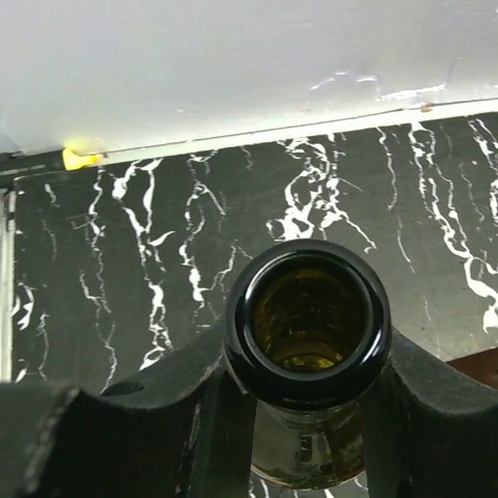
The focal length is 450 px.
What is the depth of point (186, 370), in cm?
8.6
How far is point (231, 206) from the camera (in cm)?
40.1
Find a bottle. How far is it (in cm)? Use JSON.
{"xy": [308, 306], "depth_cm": 11.7}
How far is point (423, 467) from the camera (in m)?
0.060
